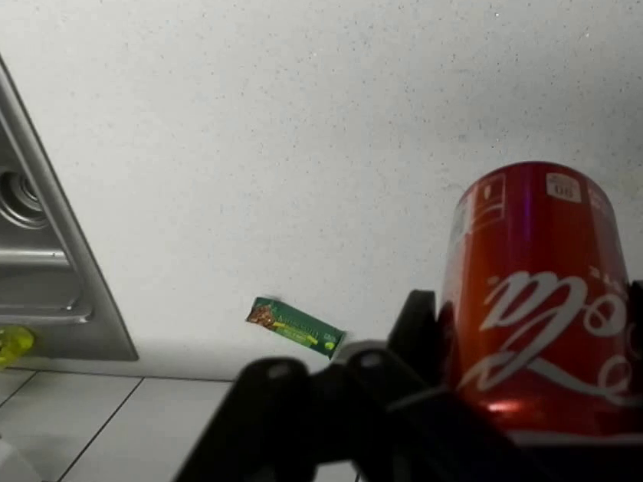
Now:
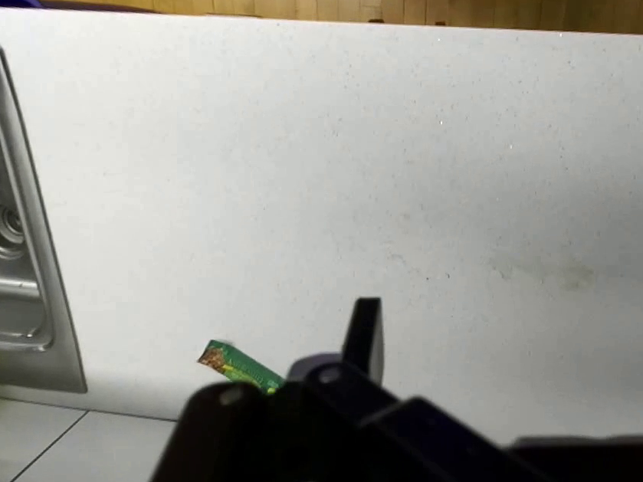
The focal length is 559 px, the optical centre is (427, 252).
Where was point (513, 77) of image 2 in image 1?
out of view
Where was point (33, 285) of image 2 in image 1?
[62, 254]
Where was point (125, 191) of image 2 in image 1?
[136, 142]
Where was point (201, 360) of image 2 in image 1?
[250, 319]
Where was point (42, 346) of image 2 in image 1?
[84, 318]
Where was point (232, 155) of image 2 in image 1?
[249, 87]
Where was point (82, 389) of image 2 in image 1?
[133, 357]
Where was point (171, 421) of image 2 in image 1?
[228, 383]
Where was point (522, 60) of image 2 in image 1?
out of view
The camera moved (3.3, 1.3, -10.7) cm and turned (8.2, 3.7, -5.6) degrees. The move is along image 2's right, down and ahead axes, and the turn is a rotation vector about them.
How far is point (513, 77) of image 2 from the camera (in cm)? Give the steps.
Same point in image 1: out of view, so can't triangulate
Estimated depth: about 65.1 cm
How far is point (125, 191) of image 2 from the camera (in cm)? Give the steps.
Same point in image 1: (136, 142)
Lens distortion: small
With the camera's turn undone = (136, 142) rotated by (-8.2, -3.7, 5.6) degrees = (104, 191)
Parallax in x = 104 - 125 = -21 px
Pixels from centre = 104 - 427 = -323 px
Depth = (focal length * move right - pixels from centre * move ahead) / parallax = (559 * 3.3 - (-323) * (-10.7)) / (-21) = (1844.7 - 3456.1) / (-21) = -1611.4 / (-21) = 76.7 cm
